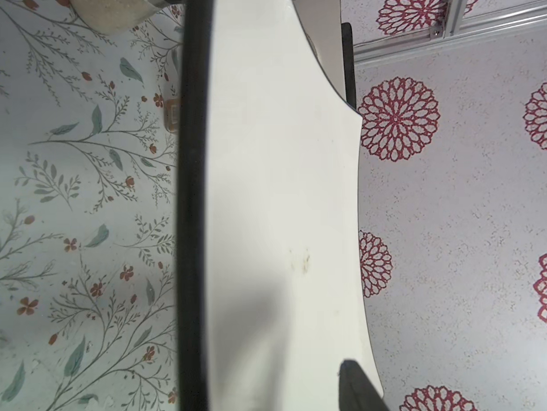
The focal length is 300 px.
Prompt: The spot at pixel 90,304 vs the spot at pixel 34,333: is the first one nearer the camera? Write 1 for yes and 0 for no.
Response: 0

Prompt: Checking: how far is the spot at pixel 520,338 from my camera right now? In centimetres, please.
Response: 67.1 cm

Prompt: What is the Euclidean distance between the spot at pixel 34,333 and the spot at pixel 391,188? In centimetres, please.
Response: 75.4 cm

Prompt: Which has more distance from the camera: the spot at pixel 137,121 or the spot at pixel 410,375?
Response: the spot at pixel 410,375

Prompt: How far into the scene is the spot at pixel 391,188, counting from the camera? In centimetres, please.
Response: 79.1 cm

